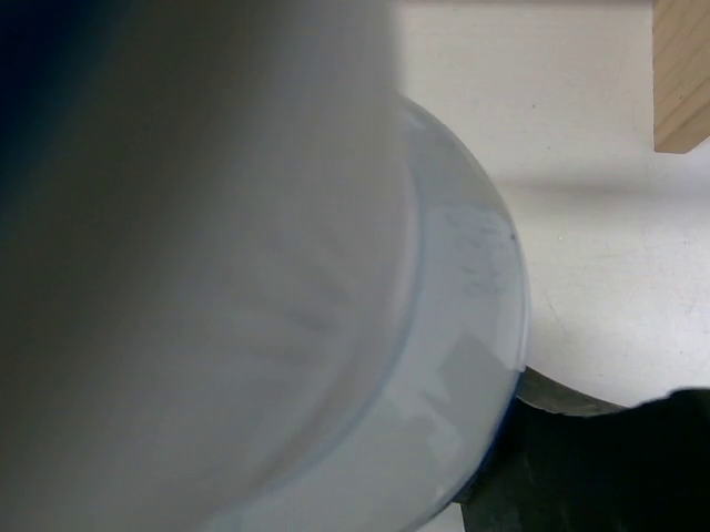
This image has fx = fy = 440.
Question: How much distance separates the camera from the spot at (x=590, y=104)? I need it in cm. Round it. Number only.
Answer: 22

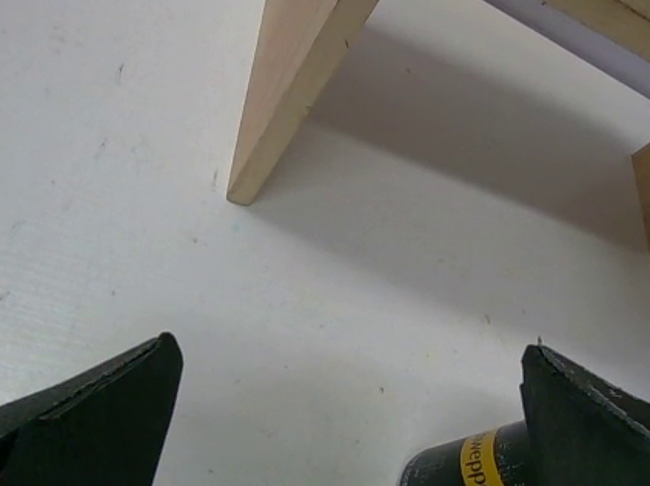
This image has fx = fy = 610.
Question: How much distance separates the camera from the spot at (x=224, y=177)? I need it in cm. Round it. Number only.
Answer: 37

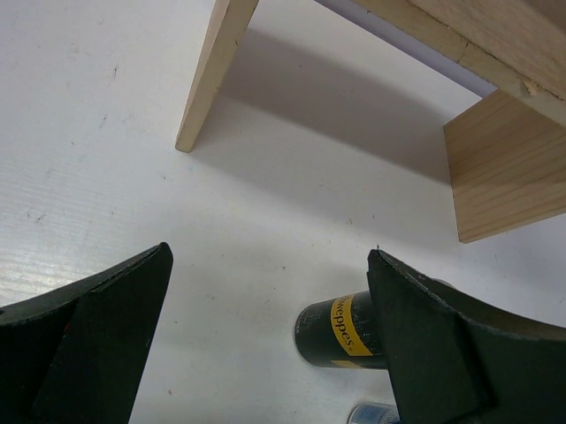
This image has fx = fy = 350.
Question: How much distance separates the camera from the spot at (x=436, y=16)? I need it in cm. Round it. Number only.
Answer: 19

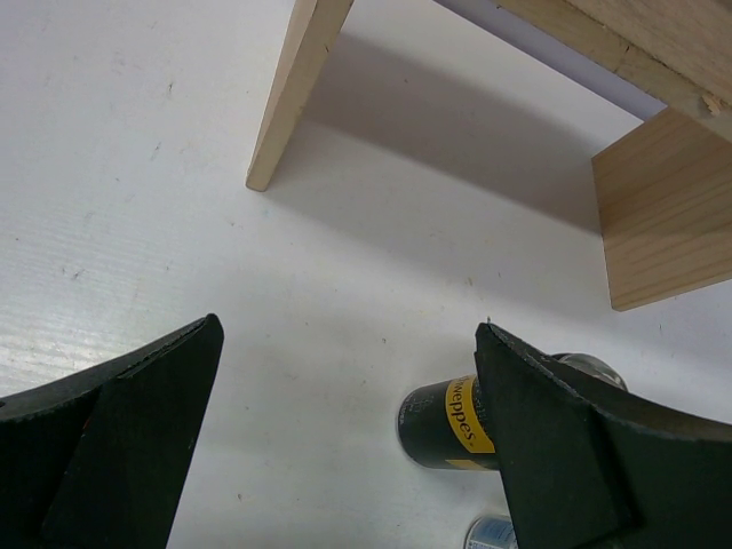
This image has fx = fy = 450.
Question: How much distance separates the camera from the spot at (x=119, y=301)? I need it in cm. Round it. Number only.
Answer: 27

